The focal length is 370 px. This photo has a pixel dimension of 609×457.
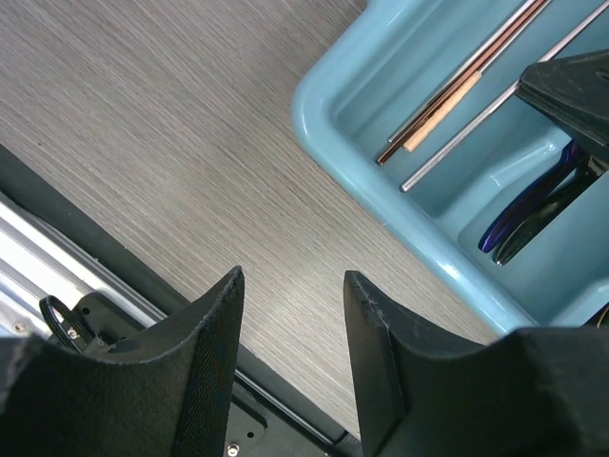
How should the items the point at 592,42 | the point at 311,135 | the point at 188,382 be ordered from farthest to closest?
the point at 592,42
the point at 311,135
the point at 188,382

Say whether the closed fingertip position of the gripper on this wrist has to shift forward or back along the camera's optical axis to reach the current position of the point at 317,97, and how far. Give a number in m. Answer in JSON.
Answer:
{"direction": "forward", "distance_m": 0.056}

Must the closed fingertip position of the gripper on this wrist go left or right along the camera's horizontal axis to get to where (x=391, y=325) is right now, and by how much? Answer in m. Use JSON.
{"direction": "right", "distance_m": 0.024}

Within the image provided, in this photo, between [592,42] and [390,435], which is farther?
[592,42]

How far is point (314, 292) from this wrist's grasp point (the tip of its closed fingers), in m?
0.176

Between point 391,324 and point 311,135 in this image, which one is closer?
point 391,324

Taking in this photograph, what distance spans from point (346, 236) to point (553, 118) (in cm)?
16.3

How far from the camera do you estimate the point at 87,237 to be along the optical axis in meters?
0.320

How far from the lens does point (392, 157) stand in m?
0.298

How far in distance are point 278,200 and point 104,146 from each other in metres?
0.146

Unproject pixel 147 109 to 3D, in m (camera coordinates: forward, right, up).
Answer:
(0.294, -0.125, 0.096)

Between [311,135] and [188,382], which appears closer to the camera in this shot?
[188,382]

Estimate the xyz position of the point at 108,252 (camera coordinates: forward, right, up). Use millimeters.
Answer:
(322, -171, -19)

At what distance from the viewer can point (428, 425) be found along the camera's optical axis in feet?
0.208

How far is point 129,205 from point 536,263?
34.2 cm

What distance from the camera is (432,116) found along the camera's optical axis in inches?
11.50

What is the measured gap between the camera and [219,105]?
0.965 feet

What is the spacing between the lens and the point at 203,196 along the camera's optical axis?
306mm

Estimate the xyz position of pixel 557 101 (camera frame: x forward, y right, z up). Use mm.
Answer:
(207, 141, 72)

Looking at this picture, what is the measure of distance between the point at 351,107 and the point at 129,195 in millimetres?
192

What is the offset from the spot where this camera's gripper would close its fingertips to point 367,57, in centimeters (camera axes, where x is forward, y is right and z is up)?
(5.7, 3.8, 11.4)

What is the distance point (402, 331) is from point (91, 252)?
319mm

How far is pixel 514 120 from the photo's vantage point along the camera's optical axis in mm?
295

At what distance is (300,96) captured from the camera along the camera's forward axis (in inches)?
8.10

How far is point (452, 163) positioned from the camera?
30.0cm

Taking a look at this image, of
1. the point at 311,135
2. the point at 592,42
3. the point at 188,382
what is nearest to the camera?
the point at 188,382

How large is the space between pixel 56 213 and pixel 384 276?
0.284m
